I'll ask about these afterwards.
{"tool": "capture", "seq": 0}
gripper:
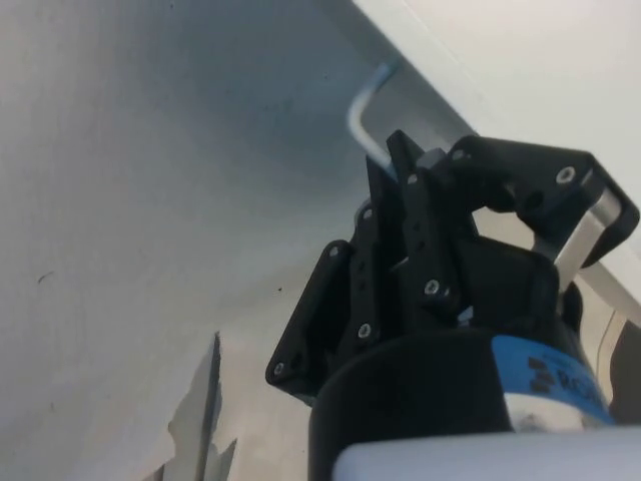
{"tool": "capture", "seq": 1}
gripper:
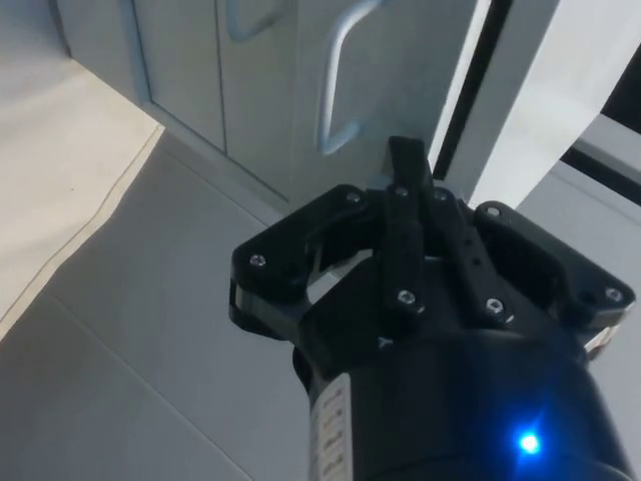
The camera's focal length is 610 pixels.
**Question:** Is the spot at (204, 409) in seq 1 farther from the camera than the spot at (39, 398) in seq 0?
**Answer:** Yes.

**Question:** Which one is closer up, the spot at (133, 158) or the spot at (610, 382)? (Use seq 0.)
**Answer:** The spot at (133, 158).

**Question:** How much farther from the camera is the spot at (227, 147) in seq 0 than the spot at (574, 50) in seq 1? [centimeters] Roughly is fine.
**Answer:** 23cm.

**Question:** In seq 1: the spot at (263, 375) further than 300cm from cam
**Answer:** No.

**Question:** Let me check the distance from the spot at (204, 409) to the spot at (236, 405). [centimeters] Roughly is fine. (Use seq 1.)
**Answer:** 7cm.

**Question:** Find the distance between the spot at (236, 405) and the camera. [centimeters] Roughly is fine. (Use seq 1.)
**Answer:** 116cm.

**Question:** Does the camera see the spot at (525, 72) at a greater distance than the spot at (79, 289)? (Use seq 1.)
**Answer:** No.

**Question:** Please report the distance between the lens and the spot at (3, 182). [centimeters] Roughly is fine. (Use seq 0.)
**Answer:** 48cm.

